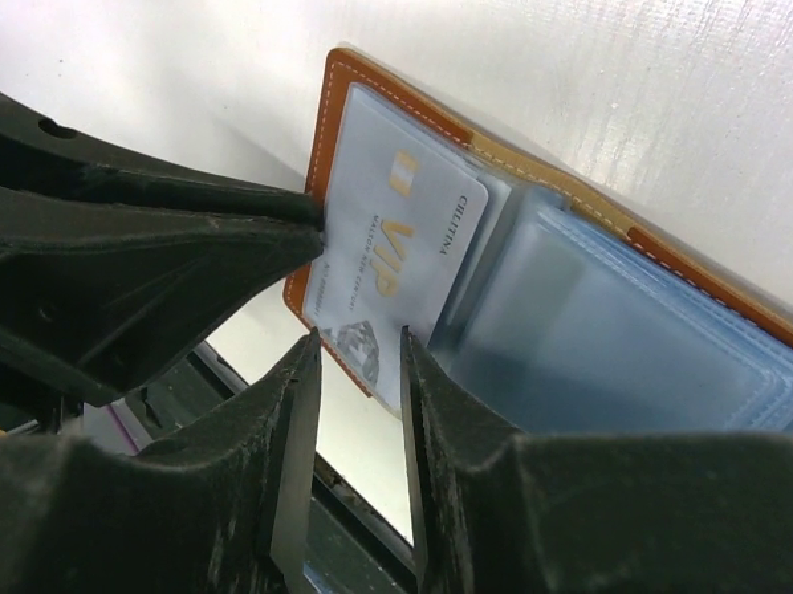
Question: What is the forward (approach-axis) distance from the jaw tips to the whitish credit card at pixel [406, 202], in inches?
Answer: 1.1 inches

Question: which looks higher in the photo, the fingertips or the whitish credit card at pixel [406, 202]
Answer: the whitish credit card at pixel [406, 202]

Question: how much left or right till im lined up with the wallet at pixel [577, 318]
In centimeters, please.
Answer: right by 4.8 centimeters

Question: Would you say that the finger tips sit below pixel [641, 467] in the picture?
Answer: no

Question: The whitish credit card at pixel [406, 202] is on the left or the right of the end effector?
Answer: right

